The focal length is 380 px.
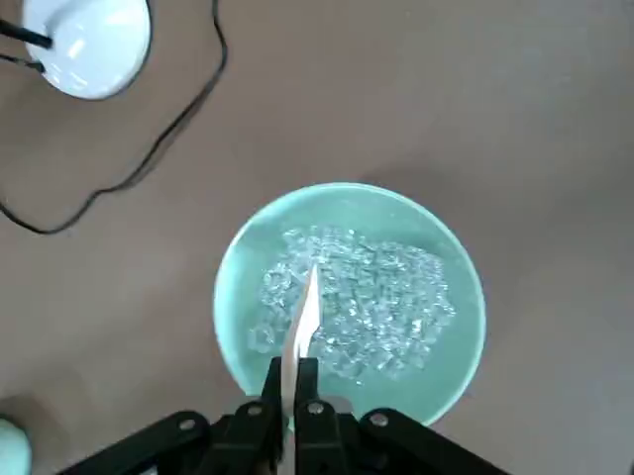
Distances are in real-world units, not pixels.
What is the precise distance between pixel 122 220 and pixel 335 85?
0.872ft

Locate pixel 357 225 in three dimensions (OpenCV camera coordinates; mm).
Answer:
(33, -12, 325)

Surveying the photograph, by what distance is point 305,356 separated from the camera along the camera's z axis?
0.16 meters

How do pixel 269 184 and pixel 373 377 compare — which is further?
pixel 269 184

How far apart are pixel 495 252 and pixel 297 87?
0.786 feet

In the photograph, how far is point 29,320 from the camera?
1.486 feet

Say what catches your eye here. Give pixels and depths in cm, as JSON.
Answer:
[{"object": "pale wooden spoon", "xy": [300, 331], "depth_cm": 16.3}]

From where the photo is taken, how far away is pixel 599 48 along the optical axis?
31.3 cm

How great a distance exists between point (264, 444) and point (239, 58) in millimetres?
362

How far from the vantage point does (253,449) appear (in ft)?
0.28

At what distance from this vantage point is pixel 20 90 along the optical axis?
415mm

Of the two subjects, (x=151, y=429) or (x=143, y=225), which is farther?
(x=143, y=225)

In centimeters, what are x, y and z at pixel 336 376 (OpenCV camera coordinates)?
(1.6, 12.1, 33.6)

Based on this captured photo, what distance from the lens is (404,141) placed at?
1.149 ft

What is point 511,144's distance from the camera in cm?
33.4

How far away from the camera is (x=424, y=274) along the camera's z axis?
324mm

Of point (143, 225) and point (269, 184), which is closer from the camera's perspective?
point (269, 184)

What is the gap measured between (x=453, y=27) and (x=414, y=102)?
70 mm
